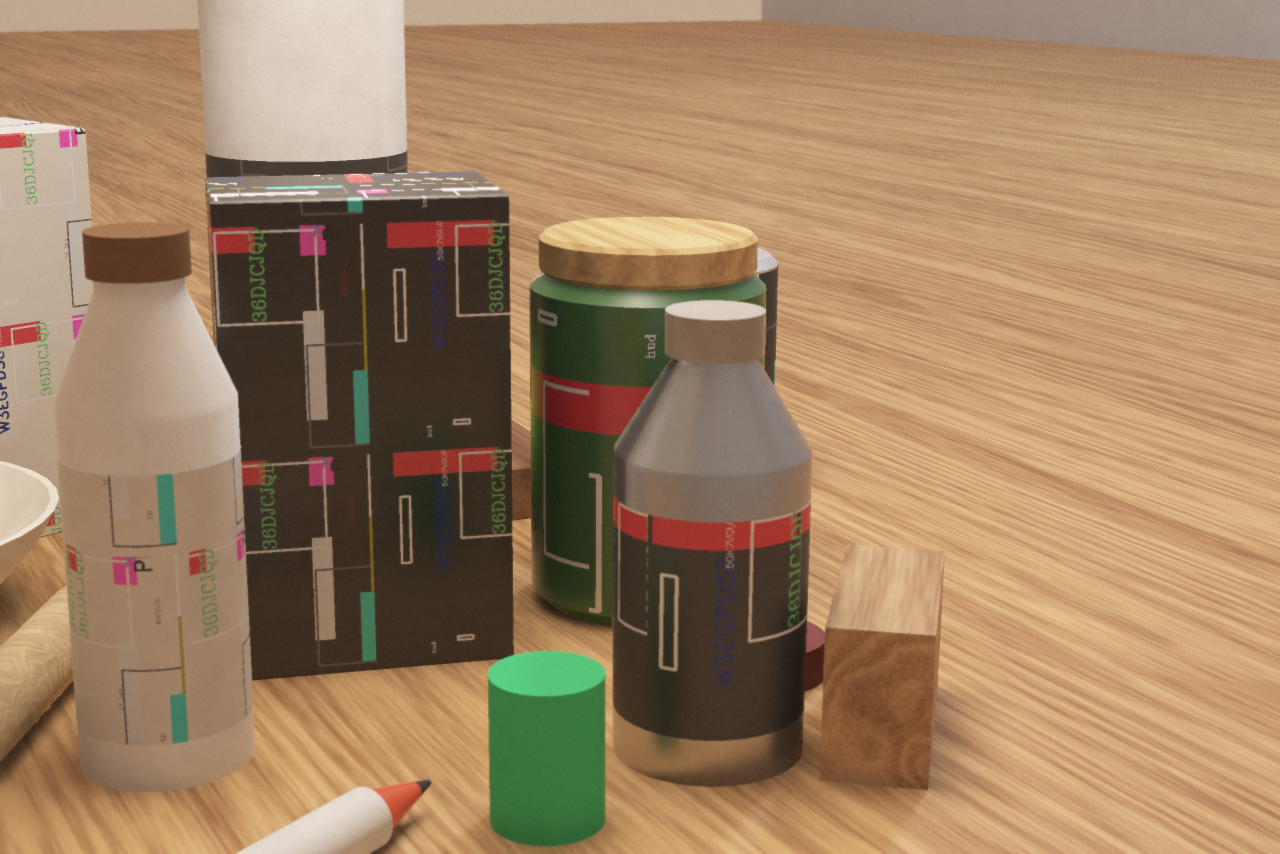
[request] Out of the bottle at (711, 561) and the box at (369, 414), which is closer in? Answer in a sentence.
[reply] The bottle is the nearer one.
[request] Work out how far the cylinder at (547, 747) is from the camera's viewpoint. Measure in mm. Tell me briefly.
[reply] Estimated at 512 millimetres.
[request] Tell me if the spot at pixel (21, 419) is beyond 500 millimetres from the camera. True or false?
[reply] true
